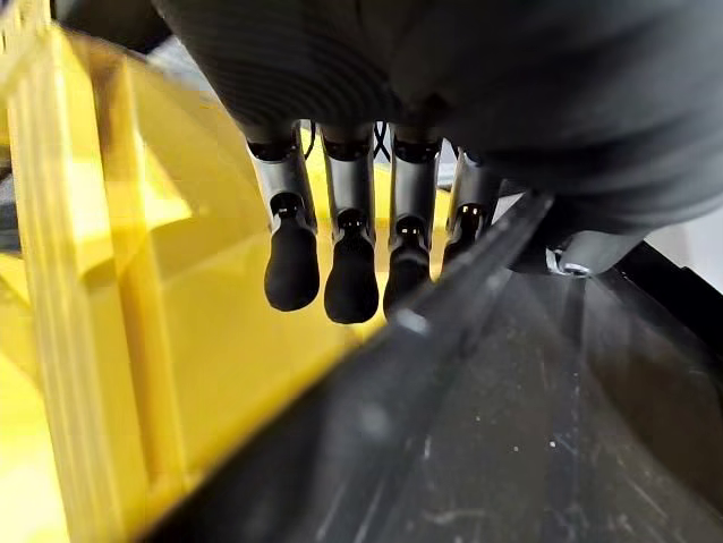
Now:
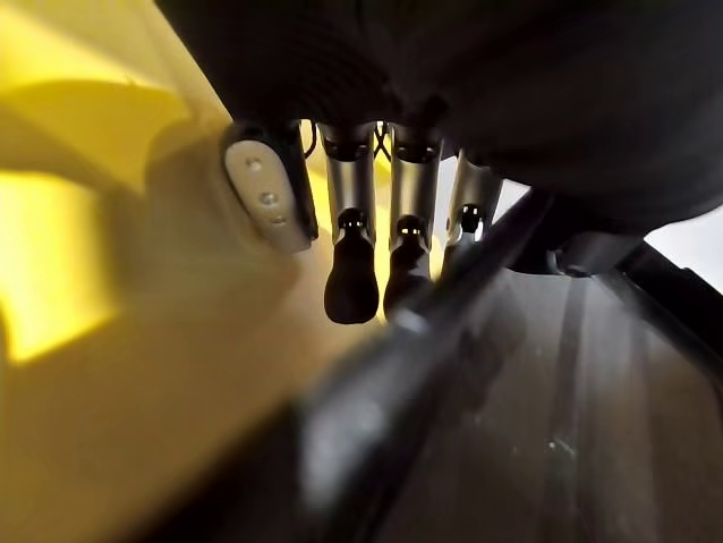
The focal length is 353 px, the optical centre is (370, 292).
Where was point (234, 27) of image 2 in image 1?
on the gripper
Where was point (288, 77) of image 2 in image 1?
on the gripper
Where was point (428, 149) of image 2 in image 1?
on the gripper
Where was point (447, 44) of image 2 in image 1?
on the gripper
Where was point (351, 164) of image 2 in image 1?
on the gripper
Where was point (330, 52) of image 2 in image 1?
on the gripper
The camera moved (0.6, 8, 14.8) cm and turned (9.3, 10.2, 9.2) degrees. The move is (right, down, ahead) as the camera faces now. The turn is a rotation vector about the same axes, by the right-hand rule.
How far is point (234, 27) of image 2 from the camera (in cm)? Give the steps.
Same point in image 1: it moves with the camera, so can't triangulate
Estimated depth ≈ 6.1 cm
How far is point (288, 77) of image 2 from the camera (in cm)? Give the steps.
Same point in image 1: it moves with the camera, so can't triangulate
Estimated depth ≈ 7.1 cm
